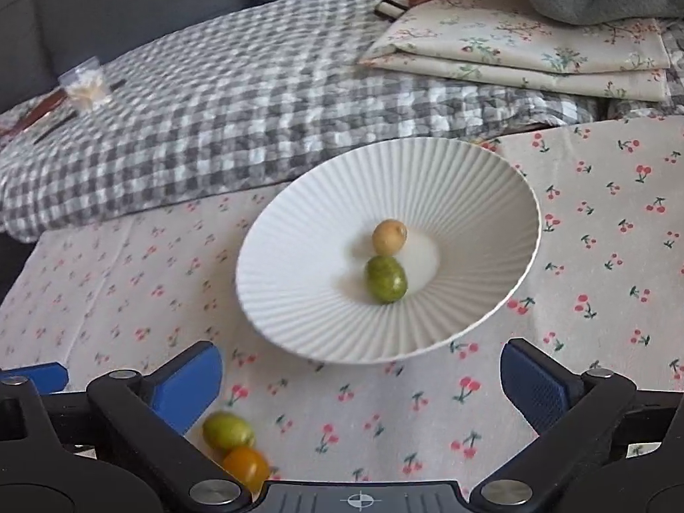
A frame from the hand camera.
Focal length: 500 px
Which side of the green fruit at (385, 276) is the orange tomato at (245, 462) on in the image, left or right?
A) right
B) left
B
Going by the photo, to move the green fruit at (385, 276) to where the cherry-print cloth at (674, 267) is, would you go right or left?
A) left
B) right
B
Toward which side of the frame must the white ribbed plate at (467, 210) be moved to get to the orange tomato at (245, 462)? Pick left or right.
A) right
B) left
B
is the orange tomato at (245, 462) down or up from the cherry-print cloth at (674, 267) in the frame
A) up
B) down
B
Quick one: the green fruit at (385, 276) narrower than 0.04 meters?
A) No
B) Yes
B
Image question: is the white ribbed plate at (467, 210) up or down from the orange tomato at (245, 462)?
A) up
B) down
A
